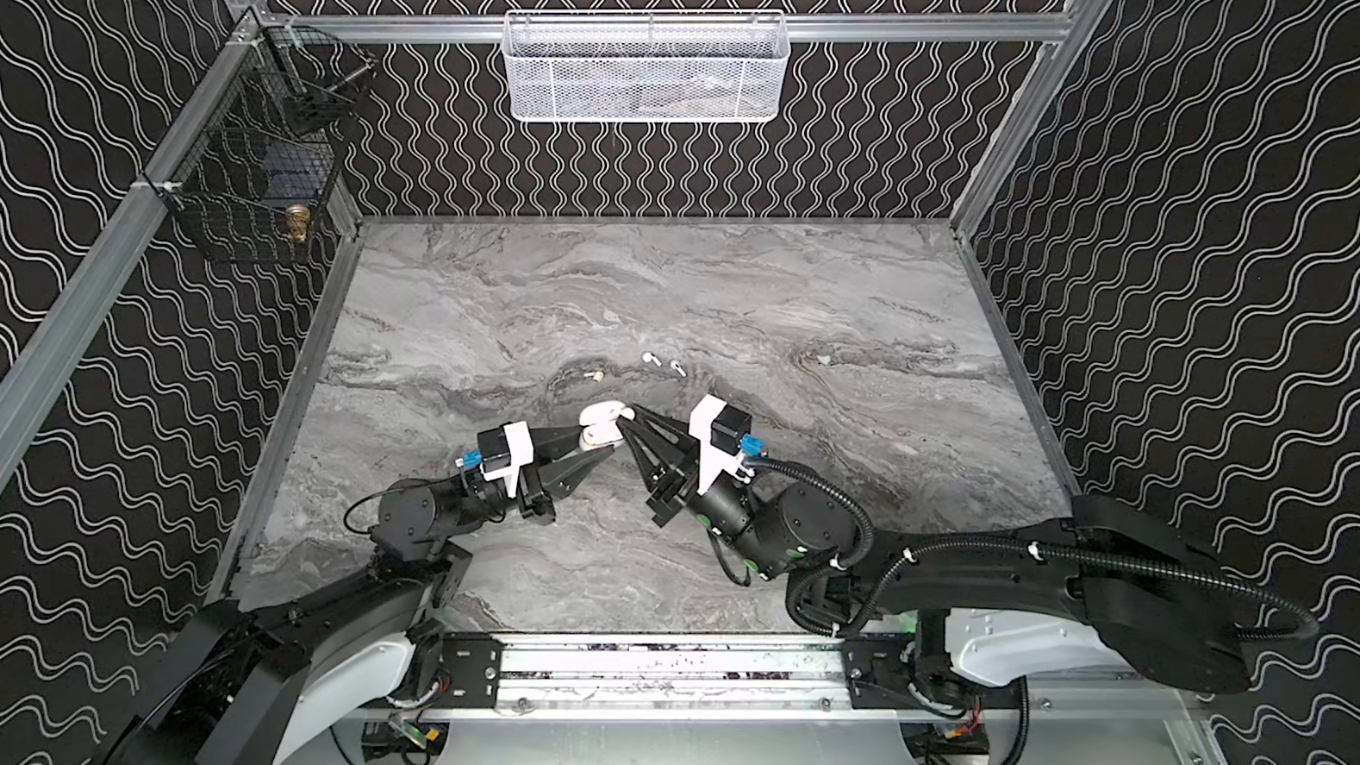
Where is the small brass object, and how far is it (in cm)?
(297, 213), 83.6 cm
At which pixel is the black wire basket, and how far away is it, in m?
(265, 156), 0.927 m
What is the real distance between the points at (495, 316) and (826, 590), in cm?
70.0
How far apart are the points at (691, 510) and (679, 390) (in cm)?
39.5
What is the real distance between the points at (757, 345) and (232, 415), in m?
0.795
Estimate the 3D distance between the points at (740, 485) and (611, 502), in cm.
34.7
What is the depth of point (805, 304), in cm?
111.1
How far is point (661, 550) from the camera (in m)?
0.857
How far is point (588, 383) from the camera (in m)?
1.010
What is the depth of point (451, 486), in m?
0.635
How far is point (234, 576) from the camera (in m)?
0.851
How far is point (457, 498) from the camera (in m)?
0.633
